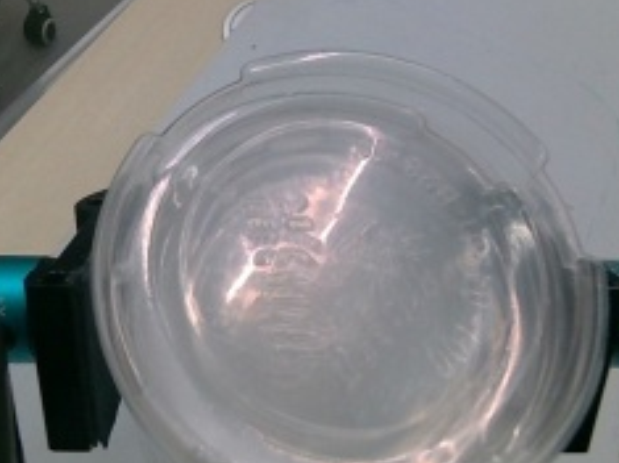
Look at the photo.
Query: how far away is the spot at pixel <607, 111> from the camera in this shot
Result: Approx. 310mm
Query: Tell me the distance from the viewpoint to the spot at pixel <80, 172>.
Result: Approx. 285mm
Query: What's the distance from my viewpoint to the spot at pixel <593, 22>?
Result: Approx. 337mm
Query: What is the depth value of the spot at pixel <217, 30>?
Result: Approx. 334mm
